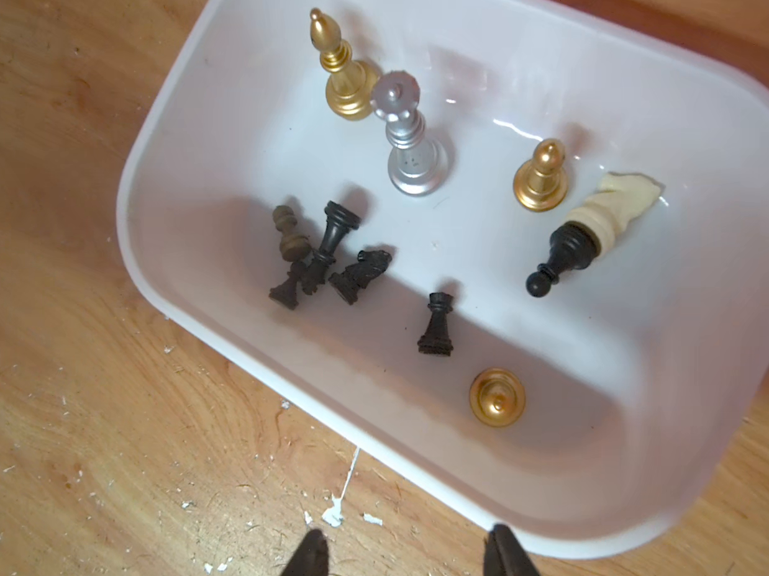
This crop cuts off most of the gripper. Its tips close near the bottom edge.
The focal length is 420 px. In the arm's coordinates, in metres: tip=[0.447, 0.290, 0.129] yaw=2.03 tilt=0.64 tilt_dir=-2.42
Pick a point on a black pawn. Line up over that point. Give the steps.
Black pawn: at (563, 257)
Where the gripper would land: (439, 495)
Error right in the image: about 0.051 m
Error up in the image: about 0.087 m
Image right, in the arm's axes = (cos(yaw), sin(yaw)) = (cos(2.03), sin(2.03)) = (-0.443, 0.896)
Image up, in the arm's axes = (-sin(yaw), cos(yaw)) = (-0.896, -0.443)
Move = error right * image right + error up * image up = 0.051 * (-0.443, 0.896) + 0.087 * (-0.896, -0.443) = (-0.101, 0.007) m
New position = tip + move = (0.447, 0.290) + (-0.101, 0.007) = (0.346, 0.297) m
Length of the move = sqrt((-0.101)^2 + 0.007^2) = 0.101 m
Lined up before moving (within 0.02 m)? 0.101 >= 0.02, so no
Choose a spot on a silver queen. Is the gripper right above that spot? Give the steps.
Silver queen: at (409, 135)
Where the gripper would land: (439, 495)
Error right in the image: about -0.013 m
Error up in the image: about 0.131 m
Image right, in the arm's axes = (cos(yaw), sin(yaw)) = (cos(2.03), sin(2.03)) = (-0.443, 0.896)
Image up, in the arm's axes = (-sin(yaw), cos(yaw)) = (-0.896, -0.443)
Move = error right * image right + error up * image up = -0.013 * (-0.443, 0.896) + 0.131 * (-0.896, -0.443) = (-0.112, -0.070) m
New position = tip + move = (0.447, 0.290) + (-0.112, -0.070) = (0.335, 0.220) m
Length of the move = sqrt((-0.112)^2 + (-0.070)^2) = 0.132 m
Lined up (within 0.02 m)? 0.132 >= 0.02, so no
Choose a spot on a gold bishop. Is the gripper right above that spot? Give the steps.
Gold bishop: at (338, 66)
Where the gripper would land: (439, 495)
Error right in the image: about -0.050 m
Error up in the image: about 0.176 m
Image right, in the arm's axes = (cos(yaw), sin(yaw)) = (cos(2.03), sin(2.03)) = (-0.443, 0.896)
Image up, in the arm's axes = (-sin(yaw), cos(yaw)) = (-0.896, -0.443)
Move = error right * image right + error up * image up = -0.050 * (-0.443, 0.896) + 0.176 * (-0.896, -0.443) = (-0.136, -0.123) m
New position = tip + move = (0.447, 0.290) + (-0.136, -0.123) = (0.311, 0.167) m
Length of the move = sqrt((-0.136)^2 + (-0.123)^2) = 0.183 m
Lined up (within 0.02 m)? 0.183 >= 0.02, so no
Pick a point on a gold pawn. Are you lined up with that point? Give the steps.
Gold pawn: at (541, 176)
Where the gripper would land: (439, 495)
Error right in the image: about 0.042 m
Error up in the image: about 0.120 m
Image right, in the arm's axes = (cos(yaw), sin(yaw)) = (cos(2.03), sin(2.03)) = (-0.443, 0.896)
Image up, in the arm's axes = (-sin(yaw), cos(yaw)) = (-0.896, -0.443)
Move = error right * image right + error up * image up = 0.042 * (-0.443, 0.896) + 0.120 * (-0.896, -0.443) = (-0.126, -0.016) m
New position = tip + move = (0.447, 0.290) + (-0.126, -0.016) = (0.321, 0.274) m
Length of the move = sqrt((-0.126)^2 + (-0.016)^2) = 0.127 m
Lined up (within 0.02 m)? 0.127 >= 0.02, so no
